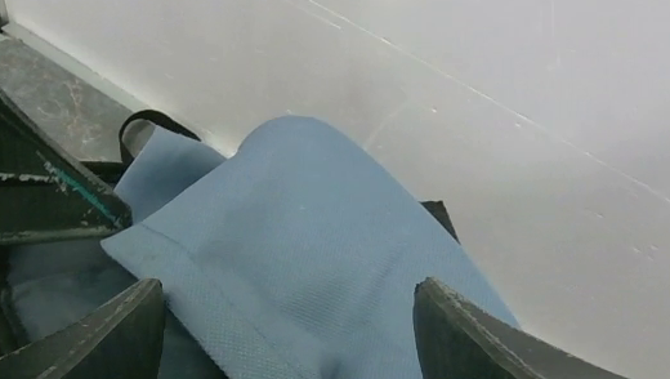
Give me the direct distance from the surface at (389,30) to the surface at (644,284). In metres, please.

About 0.338 metres.

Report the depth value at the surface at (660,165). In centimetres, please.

Depth: 47.2 centimetres.

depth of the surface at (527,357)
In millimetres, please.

It's roughly 91 millimetres from the lens.

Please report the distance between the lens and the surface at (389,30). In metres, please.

About 0.516 metres from the camera.

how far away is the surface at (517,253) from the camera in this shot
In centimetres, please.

The depth is 58.9 centimetres.

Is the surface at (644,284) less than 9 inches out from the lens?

No.

